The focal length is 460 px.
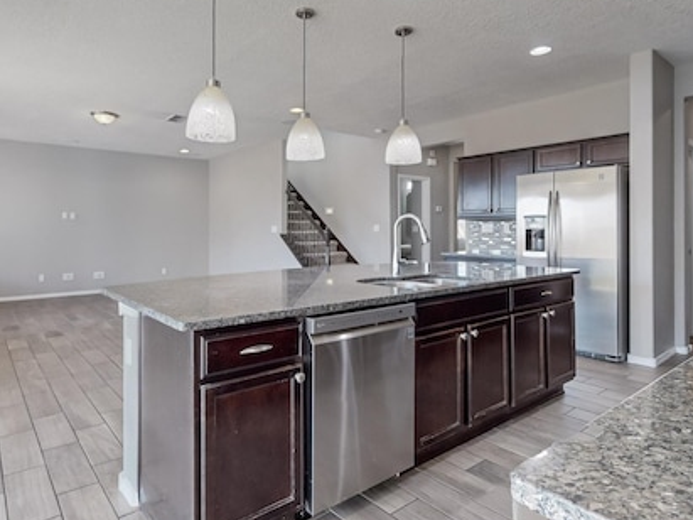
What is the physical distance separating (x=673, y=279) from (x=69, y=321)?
6.57m

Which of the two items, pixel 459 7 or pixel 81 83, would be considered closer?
pixel 459 7

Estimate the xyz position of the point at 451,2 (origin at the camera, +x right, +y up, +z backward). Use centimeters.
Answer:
(65, 163, -288)

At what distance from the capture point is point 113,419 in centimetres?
290

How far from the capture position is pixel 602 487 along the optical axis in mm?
631

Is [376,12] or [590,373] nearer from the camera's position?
[376,12]

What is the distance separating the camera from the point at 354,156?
25.1ft

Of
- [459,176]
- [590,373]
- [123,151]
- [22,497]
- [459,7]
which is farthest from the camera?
[123,151]

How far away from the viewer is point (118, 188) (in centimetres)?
801

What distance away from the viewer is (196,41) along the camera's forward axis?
131 inches

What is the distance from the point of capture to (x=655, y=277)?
418cm

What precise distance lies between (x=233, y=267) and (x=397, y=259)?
5.61 meters

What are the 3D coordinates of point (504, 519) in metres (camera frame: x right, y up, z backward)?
(0.64, -1.06, -2.06)

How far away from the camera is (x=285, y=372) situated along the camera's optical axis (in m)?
1.82

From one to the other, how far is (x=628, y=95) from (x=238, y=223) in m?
5.97

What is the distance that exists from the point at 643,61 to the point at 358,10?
8.39ft

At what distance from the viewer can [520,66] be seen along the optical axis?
411 cm

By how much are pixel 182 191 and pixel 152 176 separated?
2.14 ft

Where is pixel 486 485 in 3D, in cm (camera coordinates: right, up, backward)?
(64, -104, -231)

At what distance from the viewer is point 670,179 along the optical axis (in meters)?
4.36

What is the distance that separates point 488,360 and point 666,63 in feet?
10.9

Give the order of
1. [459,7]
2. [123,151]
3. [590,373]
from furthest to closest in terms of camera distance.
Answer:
[123,151] → [590,373] → [459,7]

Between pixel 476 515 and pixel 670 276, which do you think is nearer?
pixel 476 515
